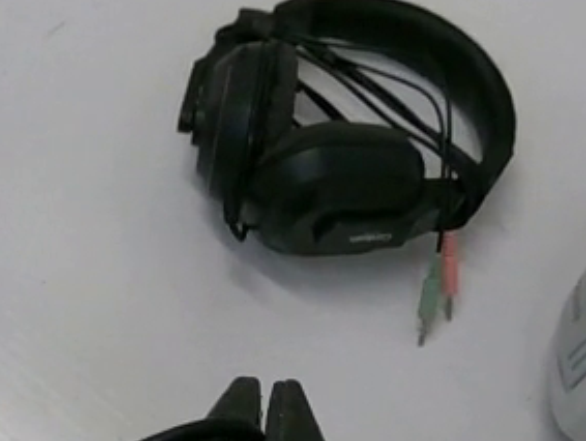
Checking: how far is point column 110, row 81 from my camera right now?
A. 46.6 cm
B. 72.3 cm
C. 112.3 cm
A.
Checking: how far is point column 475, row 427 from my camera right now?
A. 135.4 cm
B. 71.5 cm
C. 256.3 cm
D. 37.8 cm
D.
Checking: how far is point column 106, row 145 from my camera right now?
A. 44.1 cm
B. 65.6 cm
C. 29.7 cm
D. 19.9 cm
A.
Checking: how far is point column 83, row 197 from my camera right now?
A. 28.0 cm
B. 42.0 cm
B.
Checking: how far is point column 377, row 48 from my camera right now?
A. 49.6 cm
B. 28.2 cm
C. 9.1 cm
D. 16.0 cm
A.
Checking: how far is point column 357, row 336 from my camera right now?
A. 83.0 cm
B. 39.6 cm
B.
